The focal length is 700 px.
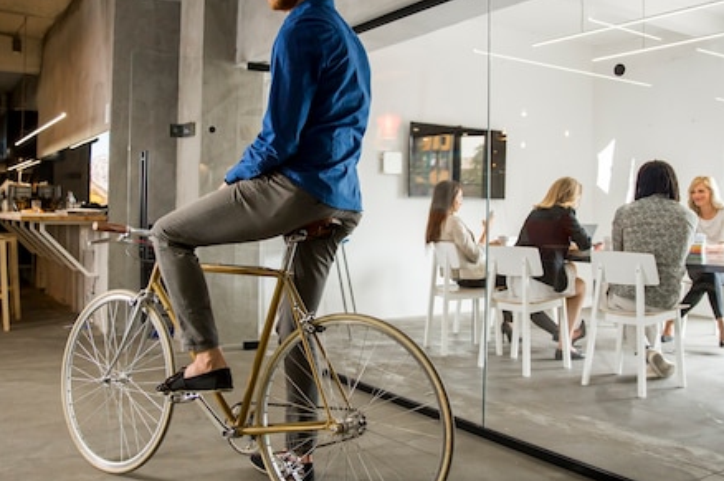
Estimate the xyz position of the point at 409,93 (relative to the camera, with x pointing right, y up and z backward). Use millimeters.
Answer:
(244, 762, -3589)

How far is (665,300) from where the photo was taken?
238cm

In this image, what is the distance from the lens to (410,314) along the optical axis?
330cm

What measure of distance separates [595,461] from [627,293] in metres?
0.59

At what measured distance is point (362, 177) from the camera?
3918 mm

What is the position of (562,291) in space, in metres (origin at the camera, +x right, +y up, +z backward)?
(0.77, -0.19, -2.70)

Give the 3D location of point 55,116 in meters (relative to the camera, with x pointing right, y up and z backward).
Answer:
(-3.62, 1.46, -8.09)

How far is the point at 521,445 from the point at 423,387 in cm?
103

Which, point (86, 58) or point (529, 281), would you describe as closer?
point (529, 281)

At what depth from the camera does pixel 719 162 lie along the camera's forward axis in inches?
86.3

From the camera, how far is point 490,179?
295 centimetres

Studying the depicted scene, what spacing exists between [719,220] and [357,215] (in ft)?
3.73

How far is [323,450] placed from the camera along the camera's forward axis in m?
2.46

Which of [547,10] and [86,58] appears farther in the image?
[86,58]

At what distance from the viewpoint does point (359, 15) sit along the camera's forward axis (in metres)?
3.41

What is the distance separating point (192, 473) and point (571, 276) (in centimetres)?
152

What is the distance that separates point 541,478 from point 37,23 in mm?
8434

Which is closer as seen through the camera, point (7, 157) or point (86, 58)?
point (86, 58)

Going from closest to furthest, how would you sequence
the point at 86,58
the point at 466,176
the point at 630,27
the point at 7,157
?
1. the point at 630,27
2. the point at 466,176
3. the point at 86,58
4. the point at 7,157

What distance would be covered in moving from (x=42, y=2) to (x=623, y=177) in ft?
23.3

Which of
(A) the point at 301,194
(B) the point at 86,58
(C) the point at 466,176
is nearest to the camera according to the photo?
(A) the point at 301,194

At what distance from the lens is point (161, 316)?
7.39 ft

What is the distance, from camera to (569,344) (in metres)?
2.64
